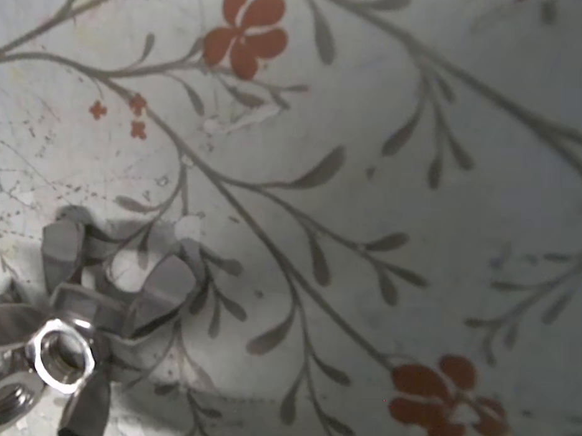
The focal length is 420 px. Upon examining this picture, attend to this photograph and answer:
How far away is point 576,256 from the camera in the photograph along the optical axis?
8.5 cm

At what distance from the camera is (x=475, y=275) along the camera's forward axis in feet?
0.284

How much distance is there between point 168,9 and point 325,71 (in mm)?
33

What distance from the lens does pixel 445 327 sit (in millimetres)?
88

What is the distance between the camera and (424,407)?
91 millimetres

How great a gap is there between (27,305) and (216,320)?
47 millimetres

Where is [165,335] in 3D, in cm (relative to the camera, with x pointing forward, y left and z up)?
(9.4, 2.9, -2.6)

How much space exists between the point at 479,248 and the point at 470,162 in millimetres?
14

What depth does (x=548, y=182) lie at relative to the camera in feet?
0.273

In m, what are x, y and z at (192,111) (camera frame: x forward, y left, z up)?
(0.085, 0.020, 0.021)

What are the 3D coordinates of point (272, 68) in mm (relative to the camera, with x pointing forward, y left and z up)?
(83, 4, 26)

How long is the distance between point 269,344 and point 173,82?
0.183 ft

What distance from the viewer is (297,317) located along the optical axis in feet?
0.297

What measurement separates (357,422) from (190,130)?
2.61 inches

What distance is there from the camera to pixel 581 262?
0.279 feet

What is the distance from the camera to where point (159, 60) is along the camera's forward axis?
84mm

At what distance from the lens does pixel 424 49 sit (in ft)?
0.265

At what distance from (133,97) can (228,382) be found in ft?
0.208
